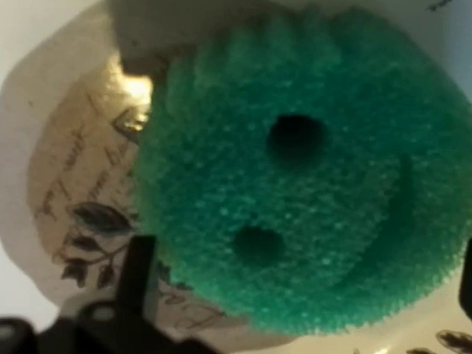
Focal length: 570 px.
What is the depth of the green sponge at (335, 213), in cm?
16.1
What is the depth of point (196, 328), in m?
0.235
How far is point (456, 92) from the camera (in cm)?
14.7
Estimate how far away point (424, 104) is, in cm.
14.2
